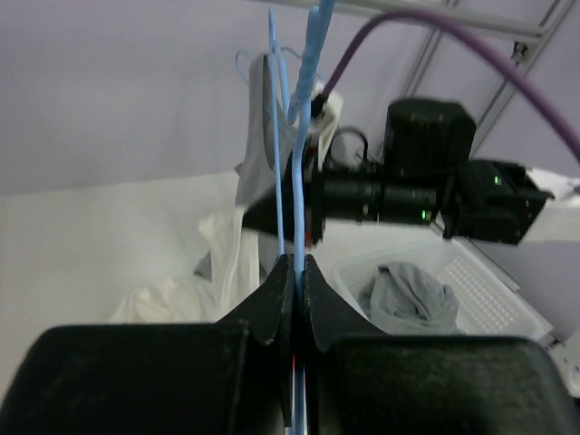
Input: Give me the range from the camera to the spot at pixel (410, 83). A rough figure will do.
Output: 1038 mm
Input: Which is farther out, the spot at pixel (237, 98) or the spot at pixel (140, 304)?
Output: The spot at pixel (237, 98)
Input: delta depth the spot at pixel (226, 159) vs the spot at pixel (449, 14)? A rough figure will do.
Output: 363 mm
